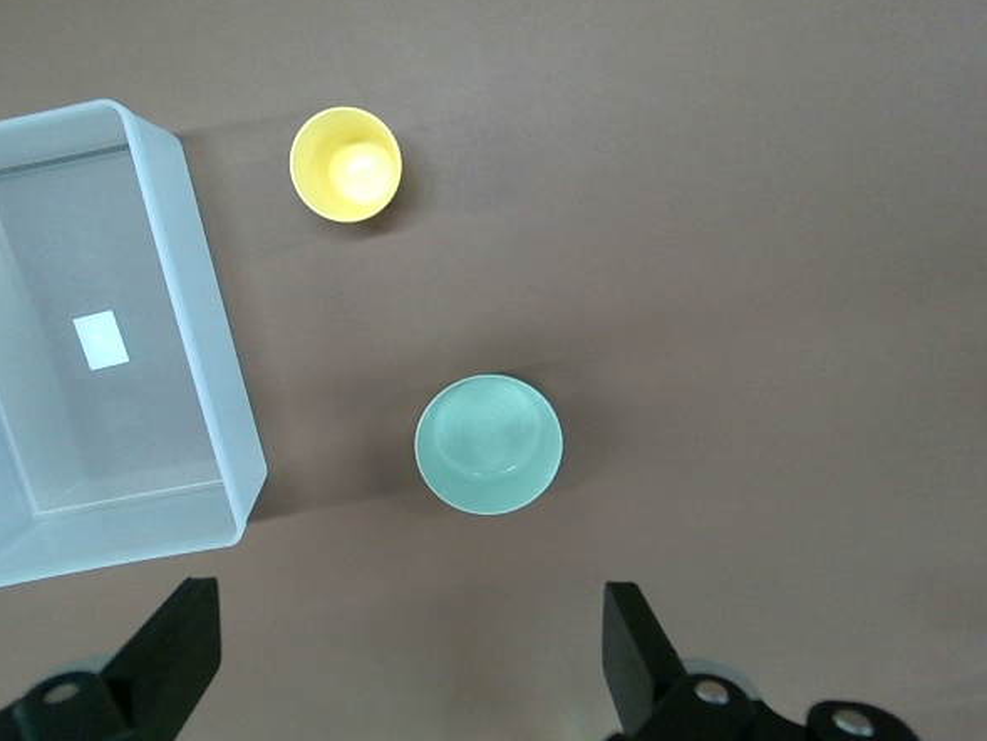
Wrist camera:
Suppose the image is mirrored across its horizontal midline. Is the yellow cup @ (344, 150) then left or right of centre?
Left

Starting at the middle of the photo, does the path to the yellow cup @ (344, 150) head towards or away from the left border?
Towards

